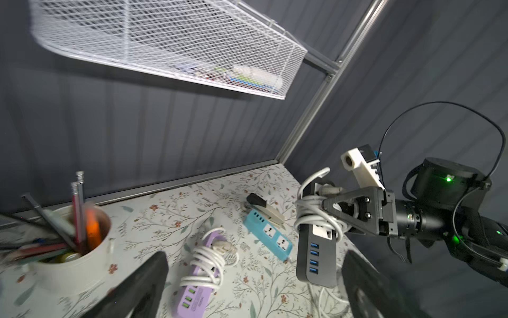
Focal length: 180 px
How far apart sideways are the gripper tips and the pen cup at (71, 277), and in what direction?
27.5 cm to the left
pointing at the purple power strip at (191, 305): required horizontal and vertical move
11.1 cm to the left, 27.1 cm down
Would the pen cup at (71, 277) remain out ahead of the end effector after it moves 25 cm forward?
nope
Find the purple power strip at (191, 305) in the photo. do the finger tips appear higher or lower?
higher
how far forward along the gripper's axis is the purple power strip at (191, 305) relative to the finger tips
approximately 10.9 cm
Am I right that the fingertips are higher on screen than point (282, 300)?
yep
